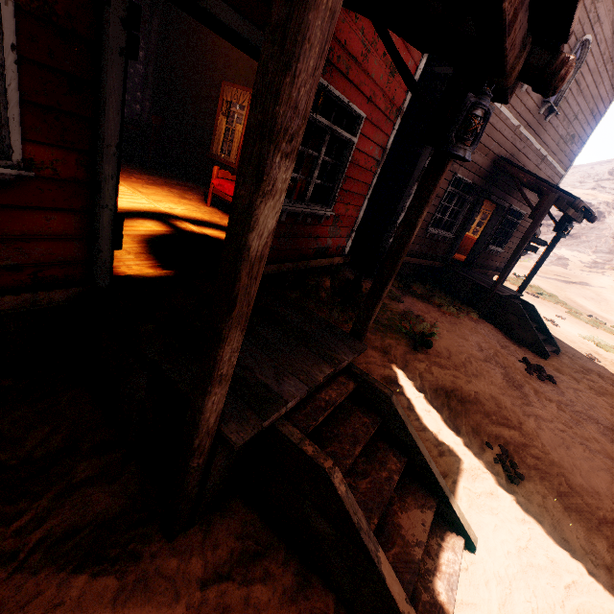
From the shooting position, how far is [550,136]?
9.35 m

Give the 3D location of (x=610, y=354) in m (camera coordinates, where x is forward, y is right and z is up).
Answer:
(11.25, 11.13, -1.74)

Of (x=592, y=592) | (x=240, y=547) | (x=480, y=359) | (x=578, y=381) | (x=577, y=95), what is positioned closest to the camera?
(x=240, y=547)

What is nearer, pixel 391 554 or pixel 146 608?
pixel 146 608

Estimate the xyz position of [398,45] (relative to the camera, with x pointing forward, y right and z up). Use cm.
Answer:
(442, 132, 376)

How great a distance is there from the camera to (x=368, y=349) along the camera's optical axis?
15.4ft

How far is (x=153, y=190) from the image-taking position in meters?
6.14

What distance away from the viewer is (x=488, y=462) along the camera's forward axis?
145 inches

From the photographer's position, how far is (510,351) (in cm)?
733

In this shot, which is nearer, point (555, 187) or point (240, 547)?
point (240, 547)

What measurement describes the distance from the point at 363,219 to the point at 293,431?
7289mm

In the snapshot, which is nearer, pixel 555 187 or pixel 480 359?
pixel 480 359

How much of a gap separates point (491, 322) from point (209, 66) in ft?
33.4

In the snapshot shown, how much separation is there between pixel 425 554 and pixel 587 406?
623 centimetres

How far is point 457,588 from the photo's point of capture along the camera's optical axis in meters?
2.30

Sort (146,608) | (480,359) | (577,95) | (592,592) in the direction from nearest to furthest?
(146,608) < (592,592) < (480,359) < (577,95)

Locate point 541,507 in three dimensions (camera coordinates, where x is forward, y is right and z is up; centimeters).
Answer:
(342, 261, -223)

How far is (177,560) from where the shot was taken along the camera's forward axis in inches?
77.2

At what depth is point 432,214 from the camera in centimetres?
820

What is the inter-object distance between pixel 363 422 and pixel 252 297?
1937mm

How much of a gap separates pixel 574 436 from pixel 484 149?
688cm

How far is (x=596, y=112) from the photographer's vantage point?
1012 centimetres

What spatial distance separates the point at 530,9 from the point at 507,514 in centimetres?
421
